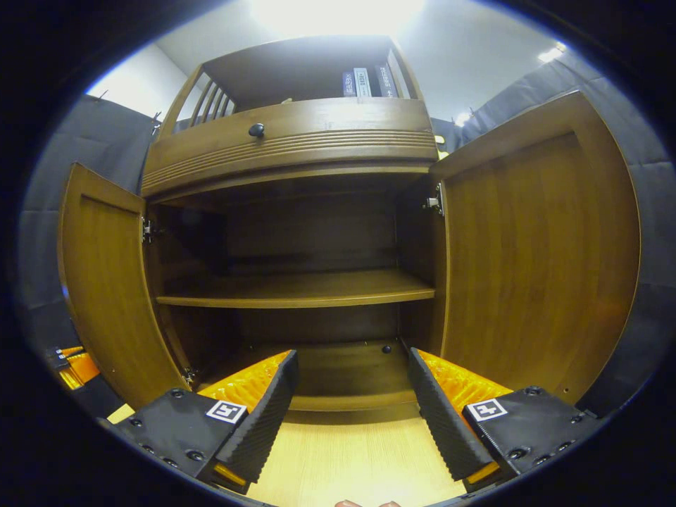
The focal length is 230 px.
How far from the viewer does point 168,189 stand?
0.296 meters

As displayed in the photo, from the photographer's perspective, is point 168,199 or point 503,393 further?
point 168,199

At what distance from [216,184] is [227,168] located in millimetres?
36

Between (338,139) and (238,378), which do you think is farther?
(338,139)

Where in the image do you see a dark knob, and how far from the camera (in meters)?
(255,130), 0.287 meters

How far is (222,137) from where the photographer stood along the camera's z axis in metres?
0.294

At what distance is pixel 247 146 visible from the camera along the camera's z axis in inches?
11.77

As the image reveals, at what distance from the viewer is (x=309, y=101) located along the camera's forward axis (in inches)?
11.73

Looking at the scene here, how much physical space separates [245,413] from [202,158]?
389mm

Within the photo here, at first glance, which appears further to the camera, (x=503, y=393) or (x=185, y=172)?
(x=185, y=172)

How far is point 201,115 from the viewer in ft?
0.955

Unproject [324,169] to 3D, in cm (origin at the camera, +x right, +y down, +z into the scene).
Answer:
(-2.2, -14.1, 31.4)

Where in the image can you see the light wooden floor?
(351, 465)

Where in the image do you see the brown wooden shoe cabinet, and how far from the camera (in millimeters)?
(295, 141), 302 millimeters

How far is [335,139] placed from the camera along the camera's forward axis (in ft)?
0.992

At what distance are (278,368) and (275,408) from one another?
0.031 meters

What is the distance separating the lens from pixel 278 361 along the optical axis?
124 millimetres

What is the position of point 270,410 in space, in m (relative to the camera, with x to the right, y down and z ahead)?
(-0.034, 0.083, 0.078)

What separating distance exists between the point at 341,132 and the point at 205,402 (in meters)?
0.373

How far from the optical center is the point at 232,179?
1.028 ft
